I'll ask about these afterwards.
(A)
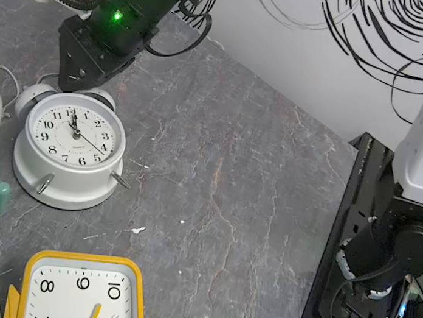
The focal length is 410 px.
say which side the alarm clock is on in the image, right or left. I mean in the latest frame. left
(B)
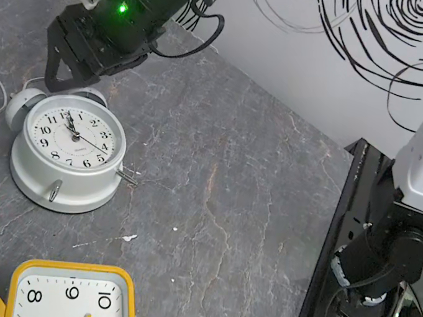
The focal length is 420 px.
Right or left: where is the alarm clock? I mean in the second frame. left
